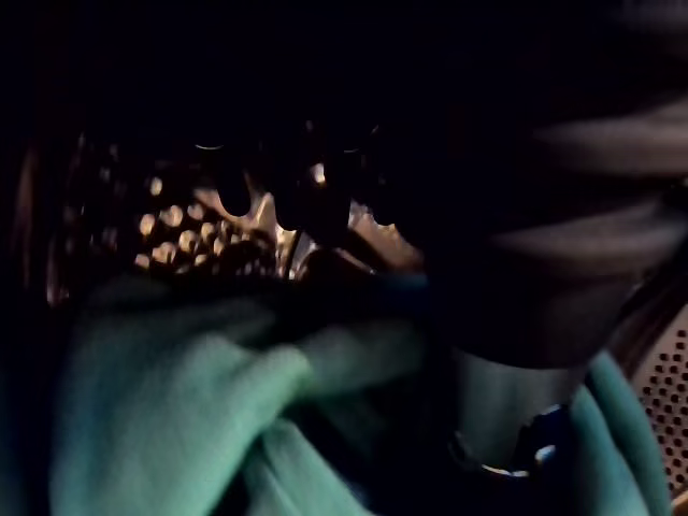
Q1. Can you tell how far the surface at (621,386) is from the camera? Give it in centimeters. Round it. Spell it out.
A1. seven centimetres

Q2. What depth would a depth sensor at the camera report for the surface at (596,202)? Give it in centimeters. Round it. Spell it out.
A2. five centimetres

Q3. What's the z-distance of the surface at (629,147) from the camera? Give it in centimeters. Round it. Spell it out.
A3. five centimetres

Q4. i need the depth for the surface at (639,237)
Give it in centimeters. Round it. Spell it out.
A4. five centimetres

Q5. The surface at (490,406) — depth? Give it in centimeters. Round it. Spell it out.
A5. seven centimetres

